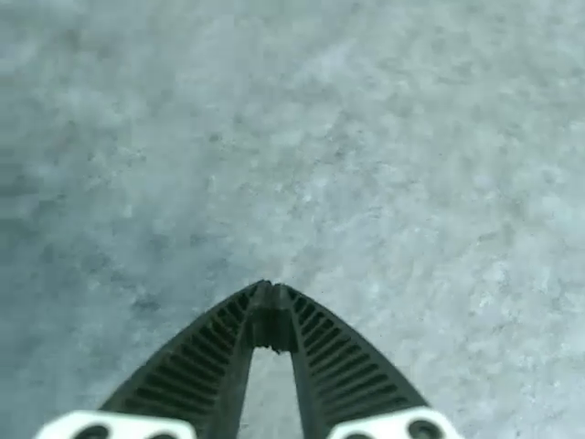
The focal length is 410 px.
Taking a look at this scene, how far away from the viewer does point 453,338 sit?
0.546ft

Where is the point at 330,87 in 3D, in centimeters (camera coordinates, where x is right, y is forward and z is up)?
(1.5, 15.9, 4.8)

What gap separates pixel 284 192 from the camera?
0.499 feet

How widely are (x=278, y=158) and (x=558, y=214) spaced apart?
12.8 cm

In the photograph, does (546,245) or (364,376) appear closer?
(364,376)

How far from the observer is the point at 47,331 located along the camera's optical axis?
0.429ft

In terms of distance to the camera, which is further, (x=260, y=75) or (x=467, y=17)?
(x=467, y=17)

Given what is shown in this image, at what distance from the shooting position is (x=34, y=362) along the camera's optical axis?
0.13m

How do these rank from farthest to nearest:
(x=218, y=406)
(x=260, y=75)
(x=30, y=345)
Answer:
(x=260, y=75), (x=30, y=345), (x=218, y=406)

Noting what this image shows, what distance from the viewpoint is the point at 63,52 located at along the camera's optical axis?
0.448 feet

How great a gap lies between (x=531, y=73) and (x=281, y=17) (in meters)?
0.12

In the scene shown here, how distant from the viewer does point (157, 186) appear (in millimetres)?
141

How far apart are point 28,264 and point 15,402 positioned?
4.2cm

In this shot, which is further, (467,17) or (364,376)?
(467,17)

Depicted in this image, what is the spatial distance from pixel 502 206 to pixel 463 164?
0.03 m

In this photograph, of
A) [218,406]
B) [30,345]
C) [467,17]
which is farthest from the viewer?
[467,17]

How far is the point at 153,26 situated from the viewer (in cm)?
14.4

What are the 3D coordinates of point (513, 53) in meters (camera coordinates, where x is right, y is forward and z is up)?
(0.098, 0.183, 0.069)

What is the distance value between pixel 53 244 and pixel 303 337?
0.285 ft

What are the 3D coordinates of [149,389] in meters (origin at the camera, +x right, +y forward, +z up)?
(-0.028, 0.083, -0.035)

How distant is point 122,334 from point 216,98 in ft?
0.28

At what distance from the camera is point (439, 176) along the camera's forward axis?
169mm

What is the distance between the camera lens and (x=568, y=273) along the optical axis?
18.2 centimetres
